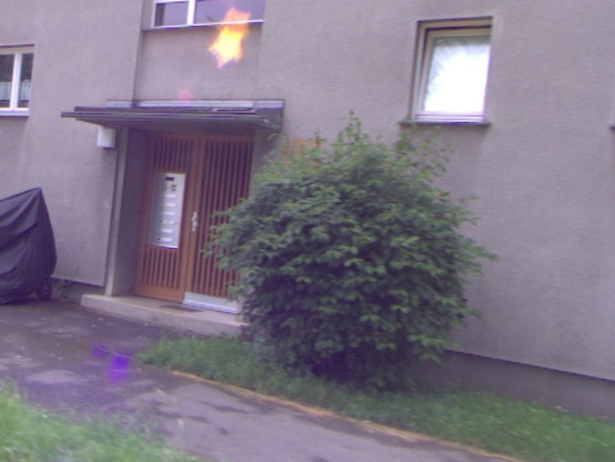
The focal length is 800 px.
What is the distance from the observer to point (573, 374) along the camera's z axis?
774cm

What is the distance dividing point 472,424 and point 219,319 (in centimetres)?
400

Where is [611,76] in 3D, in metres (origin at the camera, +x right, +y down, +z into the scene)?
(2.59, -1.30, 7.77)

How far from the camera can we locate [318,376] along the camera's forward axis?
7257mm

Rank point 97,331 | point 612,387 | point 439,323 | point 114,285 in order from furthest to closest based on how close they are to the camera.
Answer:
point 114,285 > point 97,331 > point 612,387 > point 439,323

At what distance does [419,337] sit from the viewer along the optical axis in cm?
637

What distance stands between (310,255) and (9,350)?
275cm

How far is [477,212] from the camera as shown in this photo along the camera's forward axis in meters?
8.17

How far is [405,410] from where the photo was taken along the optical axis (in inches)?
248

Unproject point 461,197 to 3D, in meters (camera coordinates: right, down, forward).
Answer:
(1.44, -0.32, 8.26)

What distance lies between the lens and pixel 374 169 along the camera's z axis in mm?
6444

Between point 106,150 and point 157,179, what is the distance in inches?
30.1

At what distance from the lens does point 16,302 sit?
9.12m

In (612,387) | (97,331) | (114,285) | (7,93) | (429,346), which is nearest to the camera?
(429,346)

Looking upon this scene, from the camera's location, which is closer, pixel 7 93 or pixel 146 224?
pixel 146 224

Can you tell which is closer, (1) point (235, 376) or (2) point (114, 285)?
(1) point (235, 376)

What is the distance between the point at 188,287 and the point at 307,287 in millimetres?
3936

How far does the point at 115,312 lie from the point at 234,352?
286 centimetres

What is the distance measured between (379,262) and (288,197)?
874 millimetres

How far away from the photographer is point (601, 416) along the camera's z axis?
25.3 ft

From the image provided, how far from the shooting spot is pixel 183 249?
10161 mm

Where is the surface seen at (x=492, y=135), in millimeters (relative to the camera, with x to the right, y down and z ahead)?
(1699, -875, 8131)

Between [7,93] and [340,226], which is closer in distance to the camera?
[340,226]
